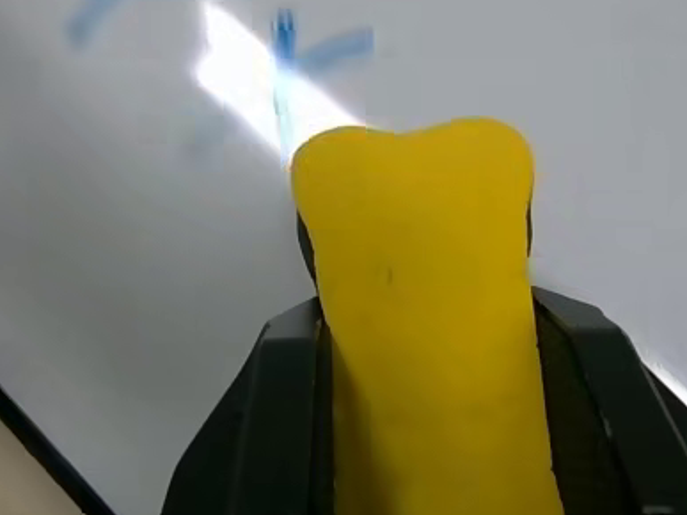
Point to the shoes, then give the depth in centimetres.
no shoes in view
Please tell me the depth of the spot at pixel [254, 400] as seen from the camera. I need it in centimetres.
7.4
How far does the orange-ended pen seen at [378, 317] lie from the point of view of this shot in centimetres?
no orange-ended pen in this image
